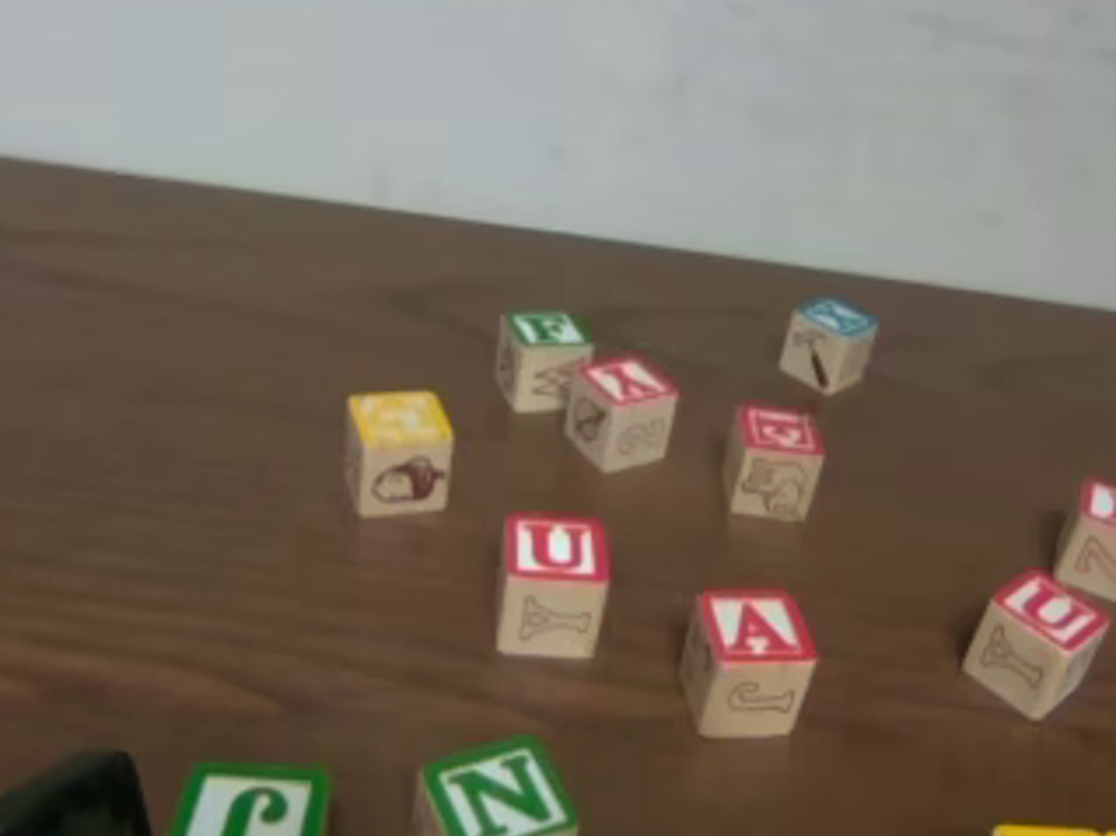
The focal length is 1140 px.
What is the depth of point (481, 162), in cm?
59.7
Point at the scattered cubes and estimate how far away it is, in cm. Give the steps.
Pixel: (753, 659)
Endpoints: (748, 589), (748, 736)
Size in pixels = 736 - 589 = 147 px
Actual size: about 4.2 cm
Distance from the camera = focal length * actual size / size in pixels = 1140 * 4.2 / 147 = 32.6 cm
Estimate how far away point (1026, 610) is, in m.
0.36
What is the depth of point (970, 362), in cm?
57.9
